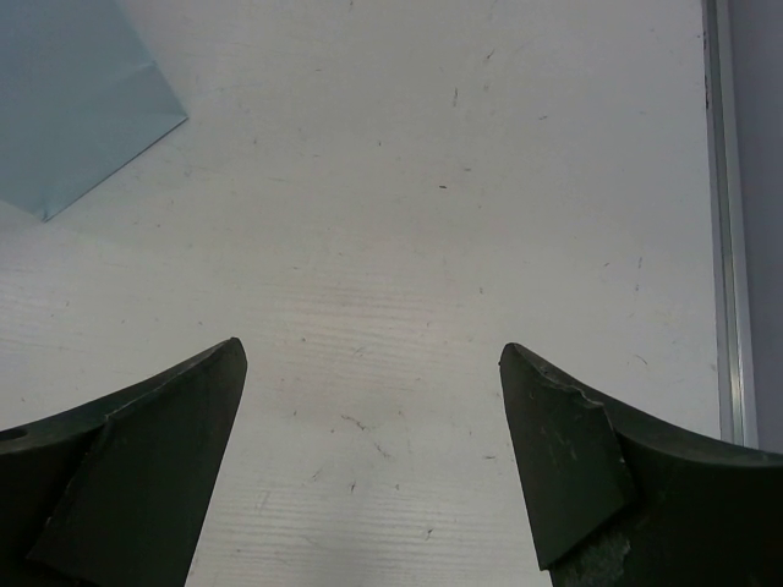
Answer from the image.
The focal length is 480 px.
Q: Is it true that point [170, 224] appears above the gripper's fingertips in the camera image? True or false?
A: true
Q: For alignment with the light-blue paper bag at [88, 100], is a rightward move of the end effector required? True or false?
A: false
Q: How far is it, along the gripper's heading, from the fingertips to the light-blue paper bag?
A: 6.2 inches
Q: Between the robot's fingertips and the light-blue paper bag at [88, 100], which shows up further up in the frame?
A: the light-blue paper bag at [88, 100]
